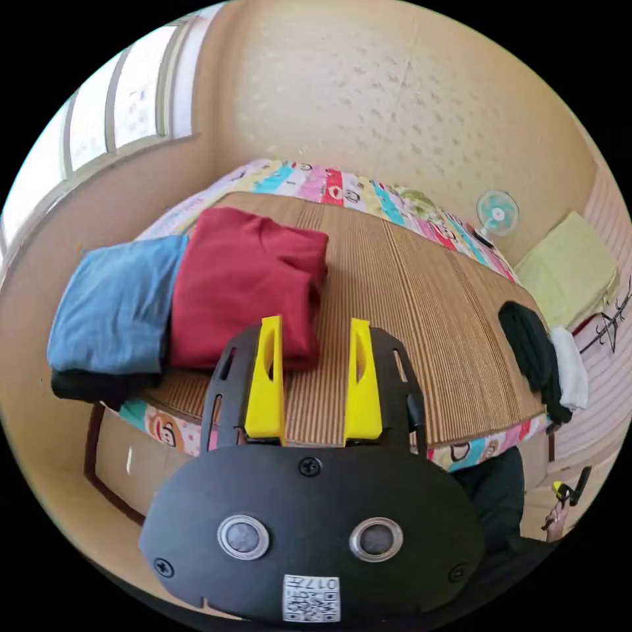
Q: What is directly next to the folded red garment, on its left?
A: A folded blue garment is directly to its left.
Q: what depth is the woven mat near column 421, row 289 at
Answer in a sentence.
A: I'd estimate 51.3 cm.
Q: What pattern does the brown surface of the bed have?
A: It has a pattern of narrow lines or ridges running along it.
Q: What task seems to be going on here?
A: Someone or a robot seems to be folding and stacking clothes on a bed.
